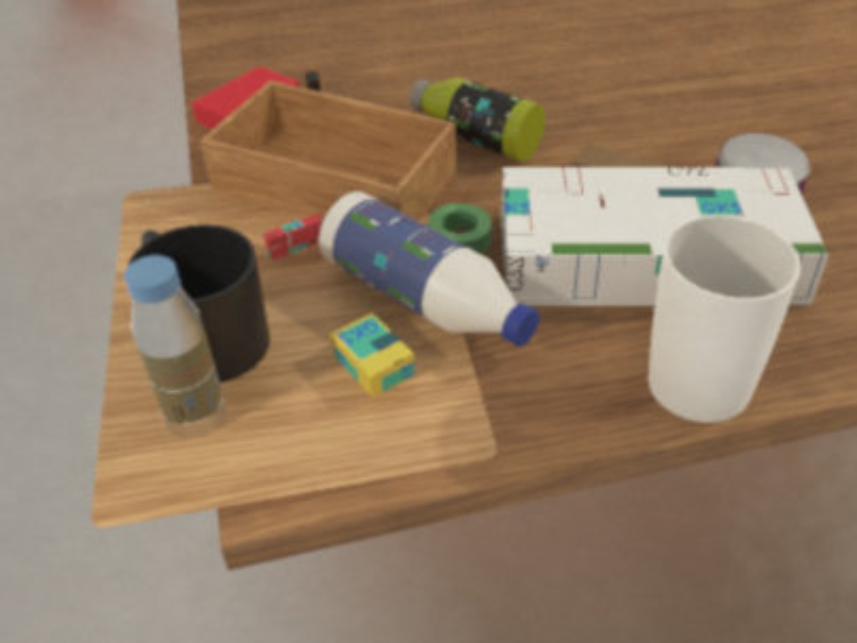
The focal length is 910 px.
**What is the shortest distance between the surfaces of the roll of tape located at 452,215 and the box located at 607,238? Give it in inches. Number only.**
0.4

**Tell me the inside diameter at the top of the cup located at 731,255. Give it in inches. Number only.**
3.3

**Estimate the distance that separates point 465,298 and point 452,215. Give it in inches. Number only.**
5.9

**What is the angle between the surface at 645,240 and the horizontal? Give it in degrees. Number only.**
0

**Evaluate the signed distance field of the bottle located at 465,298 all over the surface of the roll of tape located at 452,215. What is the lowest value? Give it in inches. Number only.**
0.8

